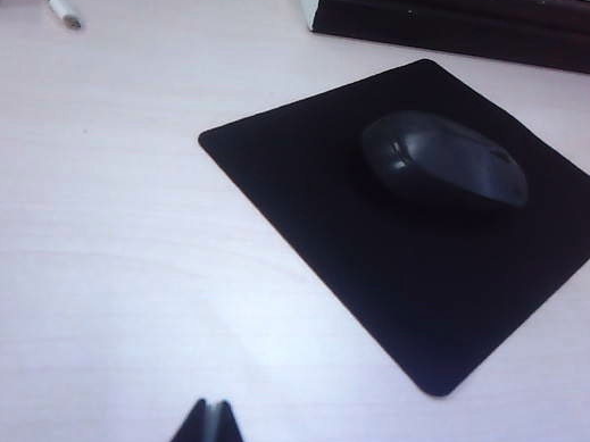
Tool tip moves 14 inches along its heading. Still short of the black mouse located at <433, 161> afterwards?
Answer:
No.
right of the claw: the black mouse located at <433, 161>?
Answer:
Yes.
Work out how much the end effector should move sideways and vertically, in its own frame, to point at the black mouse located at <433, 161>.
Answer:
3.7 inches right / 1.2 inches down.
